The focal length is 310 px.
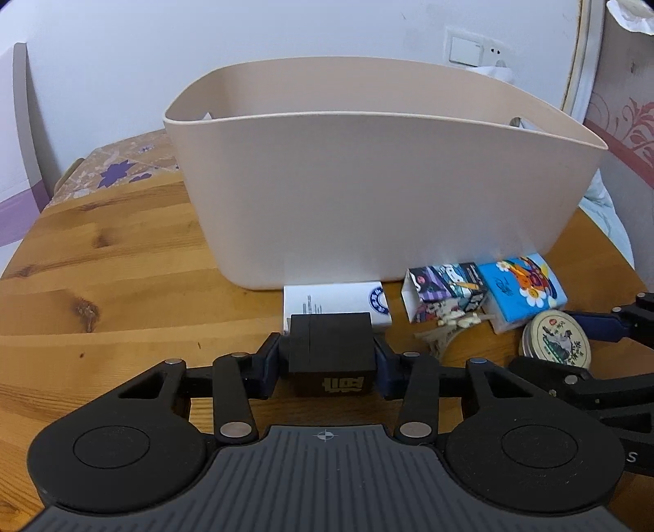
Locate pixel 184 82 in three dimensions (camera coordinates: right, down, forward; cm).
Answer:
(-23.8, -31.1, 40.2)

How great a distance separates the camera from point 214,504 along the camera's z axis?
38 millimetres

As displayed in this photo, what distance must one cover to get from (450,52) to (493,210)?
485 mm

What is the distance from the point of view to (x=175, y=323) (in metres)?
0.177

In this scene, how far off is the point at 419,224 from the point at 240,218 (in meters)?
0.089

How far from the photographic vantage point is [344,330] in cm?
13.3

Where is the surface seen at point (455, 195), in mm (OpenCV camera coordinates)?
(64, -36, 138)

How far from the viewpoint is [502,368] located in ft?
0.278

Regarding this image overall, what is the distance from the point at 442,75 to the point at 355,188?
0.243 meters

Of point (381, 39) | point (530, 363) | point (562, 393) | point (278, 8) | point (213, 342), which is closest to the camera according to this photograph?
point (562, 393)

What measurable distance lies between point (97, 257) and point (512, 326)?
0.333 meters

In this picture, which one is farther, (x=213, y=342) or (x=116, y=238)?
(x=116, y=238)

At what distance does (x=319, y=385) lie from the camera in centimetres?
12.6

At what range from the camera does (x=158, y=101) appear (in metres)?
0.411

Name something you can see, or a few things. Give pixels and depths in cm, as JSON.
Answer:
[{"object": "black box", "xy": [331, 348], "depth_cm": 12.7}, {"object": "beige bin", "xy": [384, 184], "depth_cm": 12.9}]

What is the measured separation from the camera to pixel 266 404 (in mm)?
144

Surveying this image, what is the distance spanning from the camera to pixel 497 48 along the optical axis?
0.420 metres

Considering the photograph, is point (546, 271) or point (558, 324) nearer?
point (558, 324)
